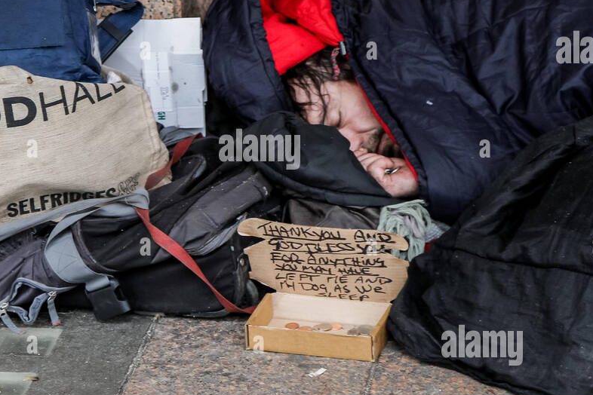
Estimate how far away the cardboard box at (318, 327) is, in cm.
247.5
